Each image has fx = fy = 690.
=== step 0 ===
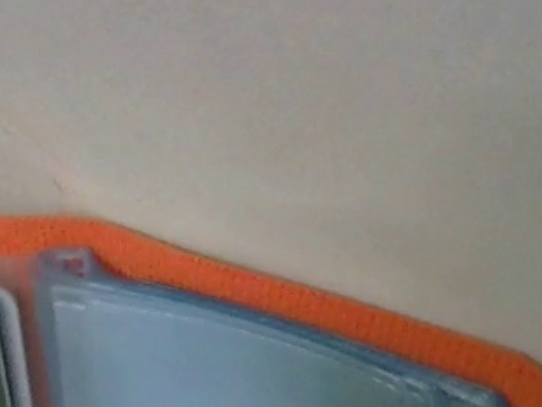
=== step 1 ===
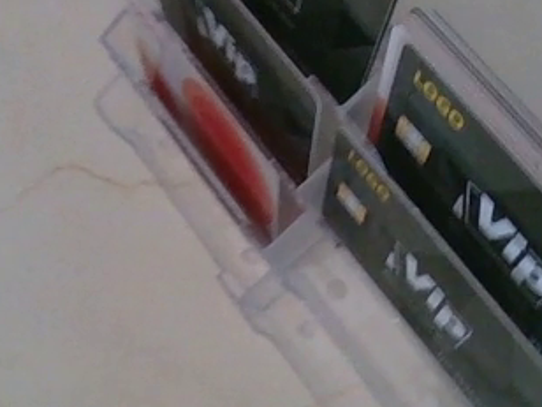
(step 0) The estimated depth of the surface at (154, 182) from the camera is 9.9 centimeters.
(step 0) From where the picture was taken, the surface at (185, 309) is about 9.7 centimeters away.
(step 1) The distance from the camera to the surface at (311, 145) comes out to 19.0 centimeters.
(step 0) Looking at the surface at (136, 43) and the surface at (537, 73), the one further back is the surface at (136, 43).
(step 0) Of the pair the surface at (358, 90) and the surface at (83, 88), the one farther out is the surface at (83, 88).
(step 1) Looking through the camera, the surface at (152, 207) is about 29.6 centimeters away.
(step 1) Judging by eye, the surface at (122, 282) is 29.7 centimeters from the camera.
